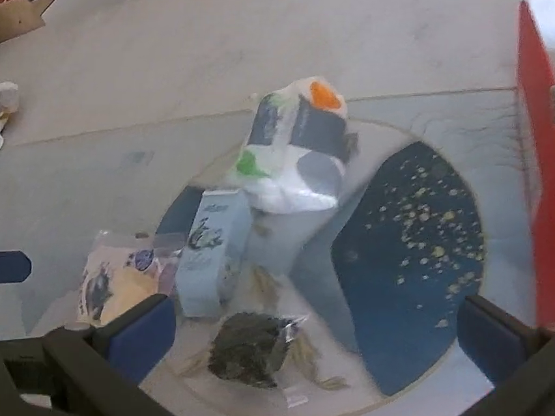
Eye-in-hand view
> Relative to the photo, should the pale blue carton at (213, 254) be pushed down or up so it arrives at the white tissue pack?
up
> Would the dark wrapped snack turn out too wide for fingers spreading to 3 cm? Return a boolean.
True
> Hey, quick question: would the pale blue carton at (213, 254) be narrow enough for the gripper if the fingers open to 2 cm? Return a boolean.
False
